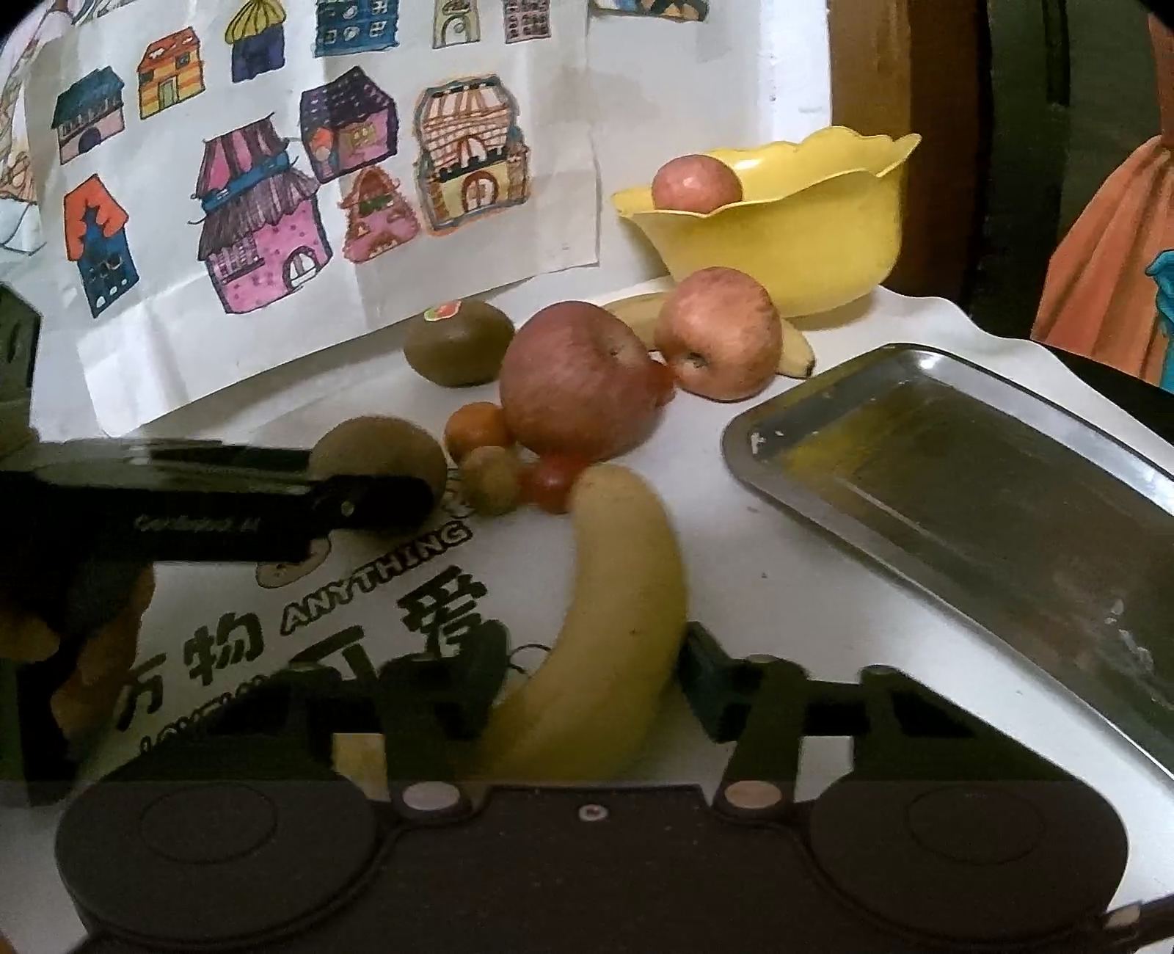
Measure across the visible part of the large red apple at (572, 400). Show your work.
True size: about 6.6 cm
Edges: (541, 455), (619, 321)
Size in the image = sqrt((619 - 541)^2 + (455 - 321)^2) = 155 px
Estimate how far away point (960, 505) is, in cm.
19.9
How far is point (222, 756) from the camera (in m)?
0.054
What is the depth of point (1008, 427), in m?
0.239
